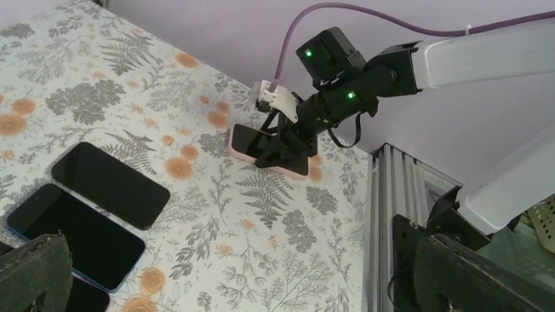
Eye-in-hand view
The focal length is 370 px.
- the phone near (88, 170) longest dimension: 15 cm
